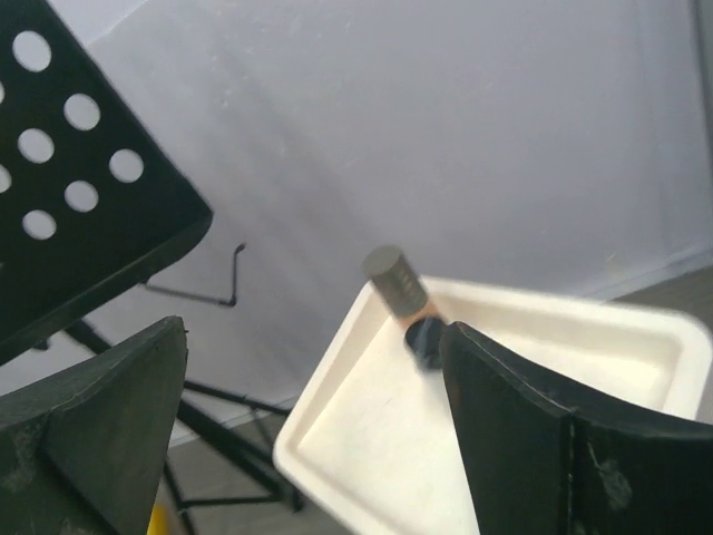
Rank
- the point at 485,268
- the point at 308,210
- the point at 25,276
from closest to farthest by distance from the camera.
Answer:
the point at 25,276 → the point at 308,210 → the point at 485,268

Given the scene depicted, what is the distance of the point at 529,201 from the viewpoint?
608 millimetres

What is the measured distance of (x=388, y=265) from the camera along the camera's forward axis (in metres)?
0.327

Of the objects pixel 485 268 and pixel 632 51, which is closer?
pixel 632 51

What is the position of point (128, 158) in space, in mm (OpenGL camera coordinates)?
(-157, 75, -320)

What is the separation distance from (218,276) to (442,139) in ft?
1.165

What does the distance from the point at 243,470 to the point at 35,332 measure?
315 mm

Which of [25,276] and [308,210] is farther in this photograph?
[308,210]

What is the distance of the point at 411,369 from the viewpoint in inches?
15.98

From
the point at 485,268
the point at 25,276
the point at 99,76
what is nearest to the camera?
the point at 99,76

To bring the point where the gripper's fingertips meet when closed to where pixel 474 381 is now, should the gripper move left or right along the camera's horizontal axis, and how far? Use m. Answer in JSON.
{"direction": "right", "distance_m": 0.043}

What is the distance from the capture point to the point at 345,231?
0.632 metres

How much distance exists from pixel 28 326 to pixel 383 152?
0.399m

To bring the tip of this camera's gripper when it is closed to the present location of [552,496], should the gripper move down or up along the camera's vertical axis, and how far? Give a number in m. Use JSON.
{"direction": "down", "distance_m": 0.018}

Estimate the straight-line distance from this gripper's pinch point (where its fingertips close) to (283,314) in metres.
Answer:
0.582

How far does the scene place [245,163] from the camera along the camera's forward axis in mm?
572

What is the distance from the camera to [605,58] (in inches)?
19.95

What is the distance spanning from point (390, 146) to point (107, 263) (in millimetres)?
338

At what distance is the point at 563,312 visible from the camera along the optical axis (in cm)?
33.2

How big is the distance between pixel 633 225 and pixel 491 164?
211 millimetres

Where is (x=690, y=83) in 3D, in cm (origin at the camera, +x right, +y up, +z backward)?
(34.6, 19.2, -52.5)

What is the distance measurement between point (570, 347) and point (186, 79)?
1.488 feet

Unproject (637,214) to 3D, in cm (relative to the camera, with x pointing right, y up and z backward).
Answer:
(34.8, 6.6, -62.2)

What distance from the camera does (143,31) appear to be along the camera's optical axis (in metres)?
0.480

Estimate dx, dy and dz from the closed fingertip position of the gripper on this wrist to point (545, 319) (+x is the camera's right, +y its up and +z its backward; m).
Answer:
(0.145, -0.016, -0.196)

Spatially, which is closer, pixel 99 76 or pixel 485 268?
pixel 99 76

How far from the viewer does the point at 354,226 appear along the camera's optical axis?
24.68 inches
